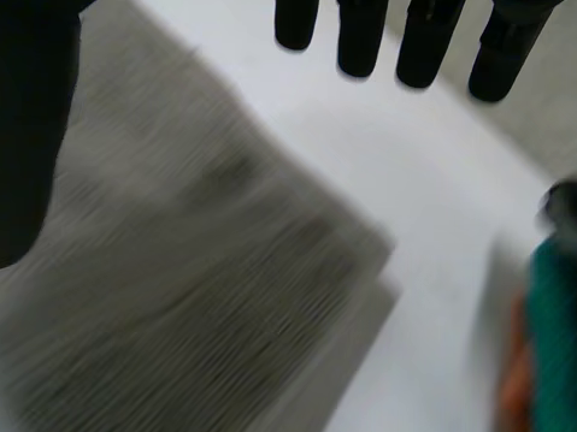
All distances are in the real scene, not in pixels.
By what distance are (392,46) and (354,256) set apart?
422 millimetres

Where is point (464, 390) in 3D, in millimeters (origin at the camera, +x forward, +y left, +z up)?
(256, -96, -95)

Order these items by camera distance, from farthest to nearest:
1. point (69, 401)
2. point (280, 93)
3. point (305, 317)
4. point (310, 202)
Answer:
point (280, 93) > point (310, 202) > point (305, 317) > point (69, 401)

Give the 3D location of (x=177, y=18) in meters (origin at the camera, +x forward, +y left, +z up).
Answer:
(0.347, 0.081, 0.144)

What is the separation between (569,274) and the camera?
0.263 metres

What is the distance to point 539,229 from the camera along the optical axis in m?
0.487

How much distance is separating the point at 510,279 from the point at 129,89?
12.15 inches

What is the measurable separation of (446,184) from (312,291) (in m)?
0.231

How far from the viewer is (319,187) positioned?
0.307 m

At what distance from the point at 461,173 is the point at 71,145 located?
0.365 metres

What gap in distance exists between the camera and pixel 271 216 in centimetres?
26.4

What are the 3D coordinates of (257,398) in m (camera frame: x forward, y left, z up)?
(0.188, 0.013, -0.074)

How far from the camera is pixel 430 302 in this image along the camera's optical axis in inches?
11.50

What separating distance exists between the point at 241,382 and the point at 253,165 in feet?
0.448

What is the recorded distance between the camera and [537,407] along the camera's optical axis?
21.7cm

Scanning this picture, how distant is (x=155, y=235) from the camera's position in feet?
0.699

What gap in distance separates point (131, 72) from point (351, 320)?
0.188 meters

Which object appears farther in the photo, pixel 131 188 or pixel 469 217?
pixel 469 217

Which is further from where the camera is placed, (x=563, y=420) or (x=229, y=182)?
(x=229, y=182)

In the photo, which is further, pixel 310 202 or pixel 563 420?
pixel 310 202

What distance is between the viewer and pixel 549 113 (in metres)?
0.584

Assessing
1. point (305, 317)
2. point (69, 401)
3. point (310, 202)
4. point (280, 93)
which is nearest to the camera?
point (69, 401)

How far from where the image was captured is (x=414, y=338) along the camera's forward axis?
0.858ft
